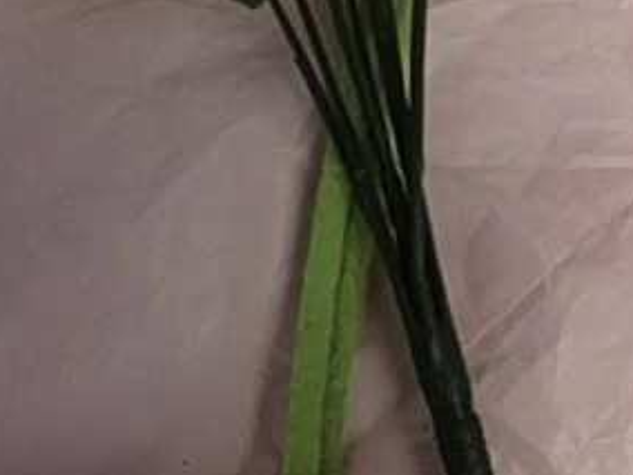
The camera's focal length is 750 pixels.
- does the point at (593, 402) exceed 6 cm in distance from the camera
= Yes
